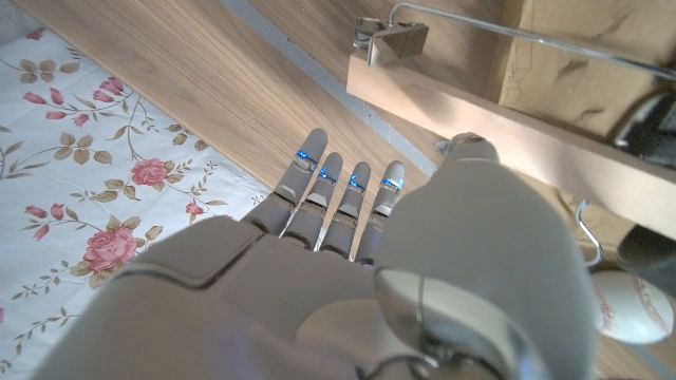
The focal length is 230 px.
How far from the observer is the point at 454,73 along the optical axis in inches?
8.00

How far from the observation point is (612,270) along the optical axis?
281 millimetres

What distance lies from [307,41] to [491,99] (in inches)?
6.78

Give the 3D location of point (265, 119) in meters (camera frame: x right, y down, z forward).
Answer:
(-0.107, -0.101, 0.327)

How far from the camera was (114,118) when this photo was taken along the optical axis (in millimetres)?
395

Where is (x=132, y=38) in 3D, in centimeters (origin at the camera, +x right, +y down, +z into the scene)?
(-28.1, -19.8, 31.4)

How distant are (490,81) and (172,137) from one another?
0.492 meters

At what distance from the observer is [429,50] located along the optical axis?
19.8cm

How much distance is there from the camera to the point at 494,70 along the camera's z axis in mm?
170

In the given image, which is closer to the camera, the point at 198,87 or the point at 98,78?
the point at 198,87

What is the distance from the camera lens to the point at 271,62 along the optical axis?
0.261m

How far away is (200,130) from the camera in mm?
405

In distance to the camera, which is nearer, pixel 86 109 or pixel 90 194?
pixel 90 194

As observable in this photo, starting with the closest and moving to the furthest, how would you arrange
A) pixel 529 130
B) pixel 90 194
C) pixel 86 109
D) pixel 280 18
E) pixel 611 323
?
1. pixel 529 130
2. pixel 280 18
3. pixel 611 323
4. pixel 90 194
5. pixel 86 109

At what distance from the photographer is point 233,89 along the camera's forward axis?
1.017 feet

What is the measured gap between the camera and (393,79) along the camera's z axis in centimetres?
16.5

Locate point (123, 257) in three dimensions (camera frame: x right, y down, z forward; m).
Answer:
(-0.317, 0.079, 0.339)

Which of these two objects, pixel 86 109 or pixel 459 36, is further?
pixel 86 109

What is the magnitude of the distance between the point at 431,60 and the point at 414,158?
0.103 m

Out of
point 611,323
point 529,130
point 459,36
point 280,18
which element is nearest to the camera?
point 529,130

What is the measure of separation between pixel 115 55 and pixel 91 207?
0.692 ft

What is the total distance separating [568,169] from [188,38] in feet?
1.260

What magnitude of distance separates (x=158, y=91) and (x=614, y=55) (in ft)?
1.655
